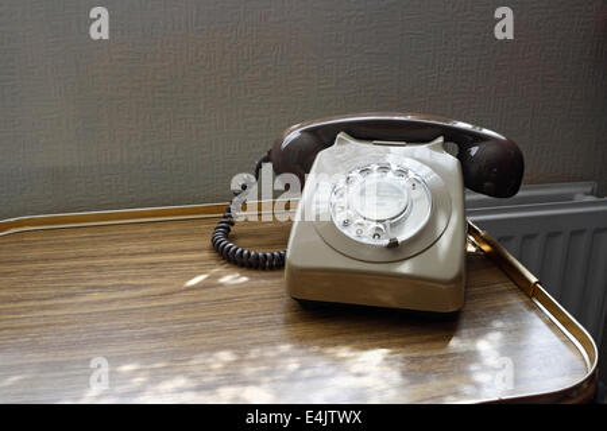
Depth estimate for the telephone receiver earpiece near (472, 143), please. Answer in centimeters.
The distance from the camera to the telephone receiver earpiece near (472, 143) is 85.8 cm.
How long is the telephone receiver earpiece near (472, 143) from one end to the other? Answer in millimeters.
The longest measurement of the telephone receiver earpiece near (472, 143) is around 219 mm.
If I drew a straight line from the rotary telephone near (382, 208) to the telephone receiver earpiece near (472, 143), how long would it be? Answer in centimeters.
The 3D distance between the rotary telephone near (382, 208) and the telephone receiver earpiece near (472, 143) comes to 11.3 cm.
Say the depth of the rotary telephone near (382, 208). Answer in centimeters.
Relative to the camera, the rotary telephone near (382, 208) sits at a depth of 81.4 cm.
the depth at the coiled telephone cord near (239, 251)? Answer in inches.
From where the picture was taken, the coiled telephone cord near (239, 251) is about 35.0 in away.
